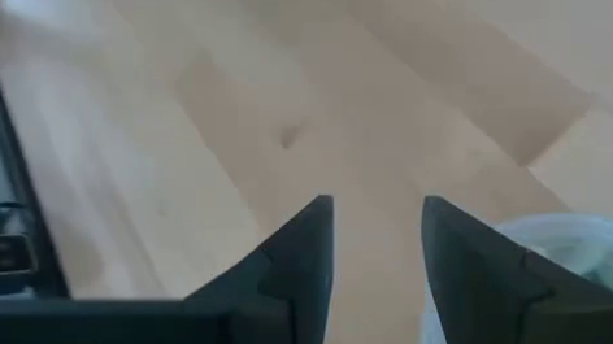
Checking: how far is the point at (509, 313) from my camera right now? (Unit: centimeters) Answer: 6.3 cm, roughly.
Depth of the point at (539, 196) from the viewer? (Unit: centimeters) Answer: Roughly 19.7 cm.
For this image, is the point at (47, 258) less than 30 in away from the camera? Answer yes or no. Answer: yes
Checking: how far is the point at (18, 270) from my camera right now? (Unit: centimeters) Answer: About 37.7 cm.
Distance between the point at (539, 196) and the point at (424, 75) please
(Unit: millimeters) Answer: Best guess: 93 mm.
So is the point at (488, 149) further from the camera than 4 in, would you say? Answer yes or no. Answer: yes
